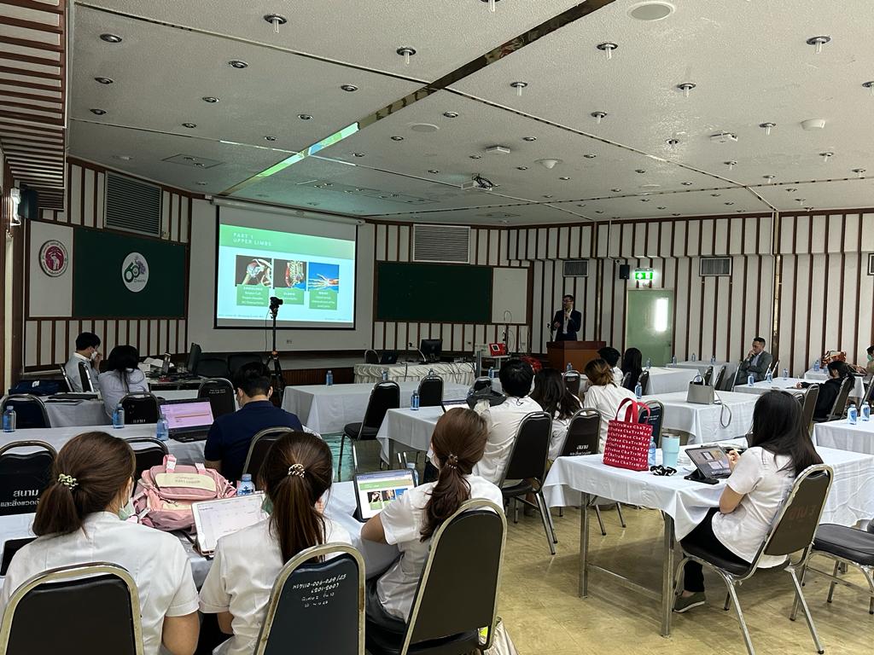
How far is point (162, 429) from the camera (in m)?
4.754
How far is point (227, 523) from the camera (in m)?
2.604
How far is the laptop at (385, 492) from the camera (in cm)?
303.9
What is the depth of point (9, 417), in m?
4.773
